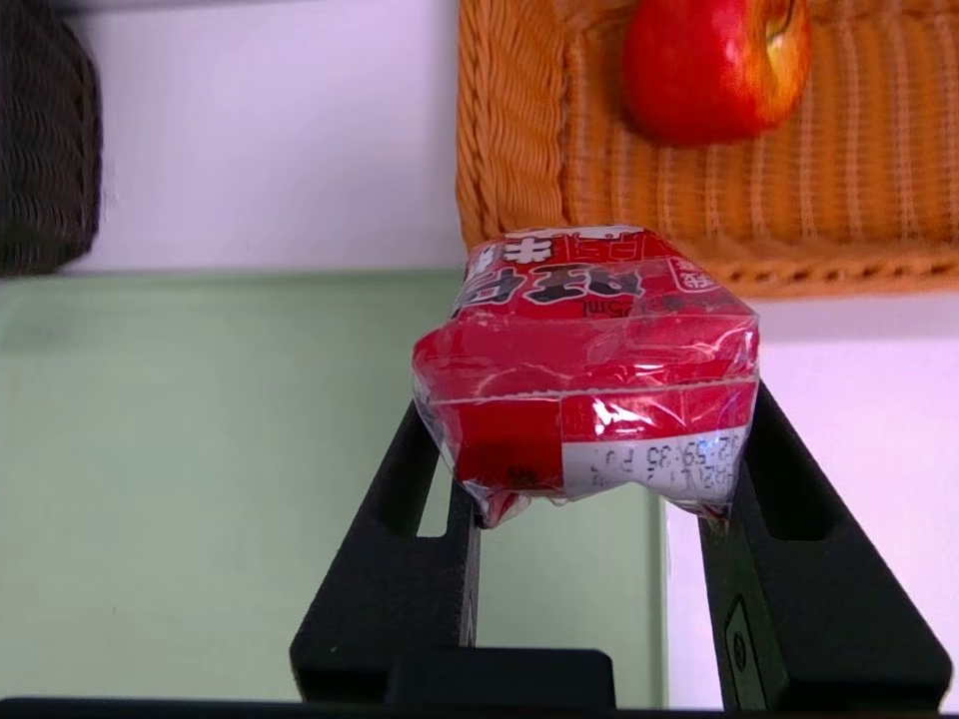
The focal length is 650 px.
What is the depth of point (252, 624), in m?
0.335
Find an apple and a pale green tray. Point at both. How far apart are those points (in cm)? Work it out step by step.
Apple: at (715, 66), depth ≈ 25.6 cm
Pale green tray: at (187, 400), depth ≈ 35.3 cm
Offset across the image ≈ 29.5 cm
Depth offset = 35.3 − 25.6 = 9.7 cm
Distance = √(offset across the image² + depth offset²) = √(29.5² + 9.7²) = 31.1 cm
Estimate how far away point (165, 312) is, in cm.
36.0
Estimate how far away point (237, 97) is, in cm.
37.4
